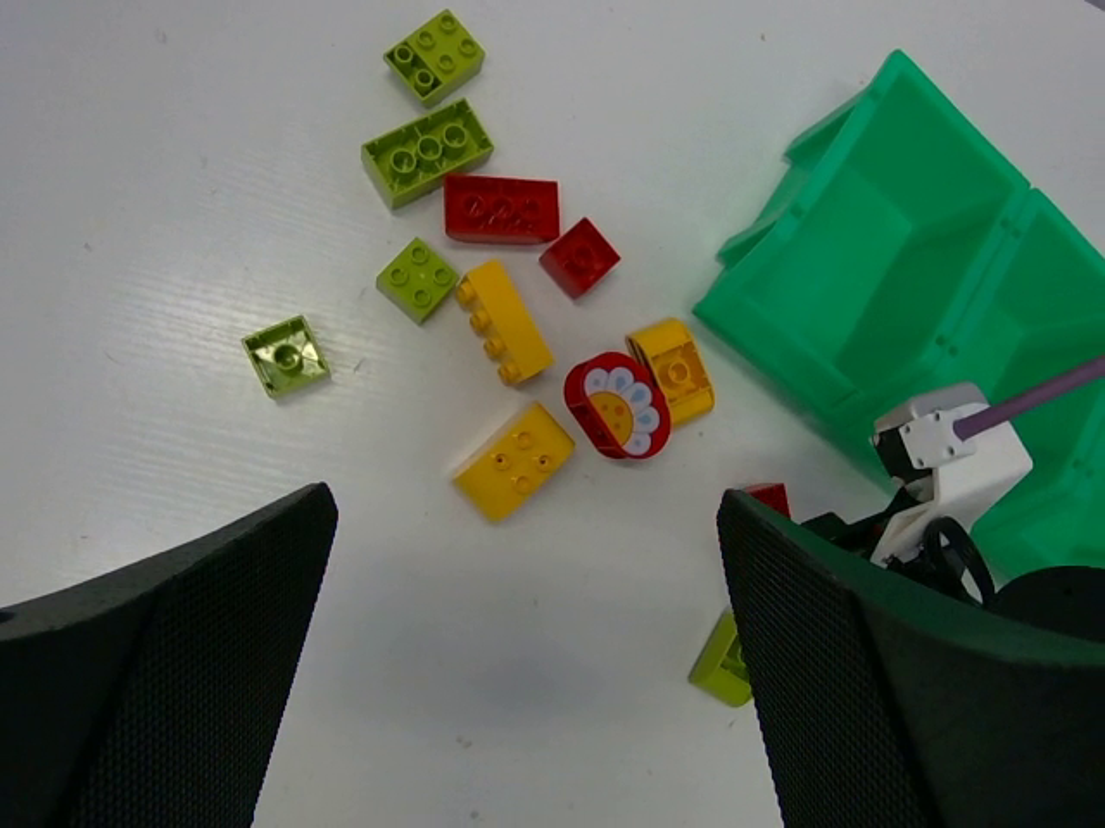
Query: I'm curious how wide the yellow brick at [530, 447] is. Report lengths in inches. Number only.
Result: 1.4
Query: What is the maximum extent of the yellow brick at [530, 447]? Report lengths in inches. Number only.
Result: 2.3
